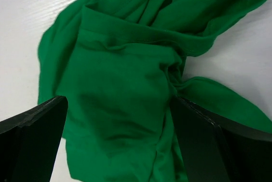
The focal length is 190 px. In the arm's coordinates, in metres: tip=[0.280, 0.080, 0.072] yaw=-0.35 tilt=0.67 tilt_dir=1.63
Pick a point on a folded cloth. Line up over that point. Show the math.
Folded cloth: at (125, 70)
Where the gripper would land: (124, 93)
Offset right in the picture ≈ -0.001 m
Offset up in the picture ≈ 0.020 m
Picture right, in the arm's axes = (cos(yaw), sin(yaw)) = (cos(-0.35), sin(-0.35)) = (0.939, -0.343)
Picture up, in the arm's axes = (-sin(yaw), cos(yaw)) = (0.343, 0.939)
Move = offset right × picture right + offset up × picture up = -0.001 × (0.939, -0.343) + 0.020 × (0.343, 0.939) = (0.006, 0.019) m
New position = tip + move = (0.280, 0.080) + (0.006, 0.019) = (0.286, 0.099) m
Length of the move = √(0.006² + 0.019²) = 0.01992 m
Lined up before moving (within 0.02 m)? 0.01992 < 0.02, so yes
